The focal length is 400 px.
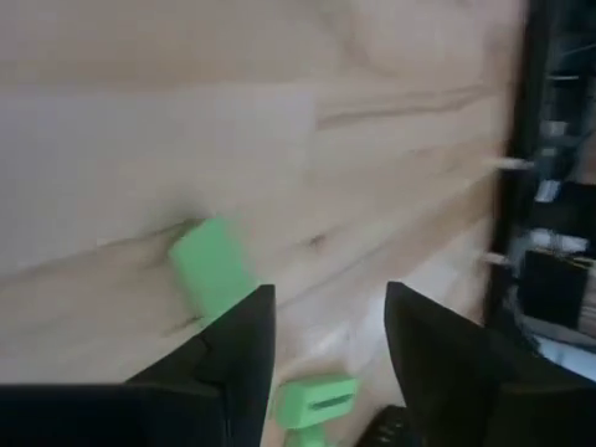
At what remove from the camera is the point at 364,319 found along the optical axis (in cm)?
25.1

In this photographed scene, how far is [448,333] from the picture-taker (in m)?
0.074

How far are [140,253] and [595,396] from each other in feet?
0.383

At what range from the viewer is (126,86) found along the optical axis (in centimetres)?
11.2

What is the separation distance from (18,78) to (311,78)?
0.108m

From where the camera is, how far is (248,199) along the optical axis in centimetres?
15.6

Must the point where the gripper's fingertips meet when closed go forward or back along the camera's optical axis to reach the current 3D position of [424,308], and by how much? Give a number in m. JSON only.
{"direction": "back", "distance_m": 0.023}

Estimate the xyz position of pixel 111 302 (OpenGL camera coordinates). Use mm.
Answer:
(-57, -24, -121)

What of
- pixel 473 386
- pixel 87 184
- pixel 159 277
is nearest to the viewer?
pixel 473 386

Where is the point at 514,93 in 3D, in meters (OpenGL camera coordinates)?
(0.221, 0.132, -0.408)

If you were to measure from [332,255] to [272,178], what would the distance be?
6.3 cm

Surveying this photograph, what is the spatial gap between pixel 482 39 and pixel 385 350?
0.249 metres

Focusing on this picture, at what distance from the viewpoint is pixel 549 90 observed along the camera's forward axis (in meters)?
0.413

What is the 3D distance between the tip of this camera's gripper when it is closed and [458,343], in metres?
0.043

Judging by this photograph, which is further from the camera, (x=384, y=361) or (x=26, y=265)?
(x=384, y=361)

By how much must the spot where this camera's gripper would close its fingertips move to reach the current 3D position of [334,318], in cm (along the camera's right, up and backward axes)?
(1.0, -3.3, -11.4)

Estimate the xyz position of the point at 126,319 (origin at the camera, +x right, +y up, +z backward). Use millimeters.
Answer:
(-54, -30, -126)

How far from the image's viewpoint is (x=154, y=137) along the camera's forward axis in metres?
0.122

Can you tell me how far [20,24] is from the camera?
91mm

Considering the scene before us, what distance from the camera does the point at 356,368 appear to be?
0.256 meters

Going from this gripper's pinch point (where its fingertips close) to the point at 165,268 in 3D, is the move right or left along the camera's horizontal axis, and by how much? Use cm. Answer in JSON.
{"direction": "left", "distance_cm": 5.4}

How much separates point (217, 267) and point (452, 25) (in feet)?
0.761

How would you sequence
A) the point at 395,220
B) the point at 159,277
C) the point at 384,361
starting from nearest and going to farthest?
the point at 159,277, the point at 395,220, the point at 384,361

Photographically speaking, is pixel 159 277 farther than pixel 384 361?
No

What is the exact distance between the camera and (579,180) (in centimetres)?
41.2

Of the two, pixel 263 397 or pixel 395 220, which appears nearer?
pixel 263 397

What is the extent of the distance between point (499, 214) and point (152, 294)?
0.417 m
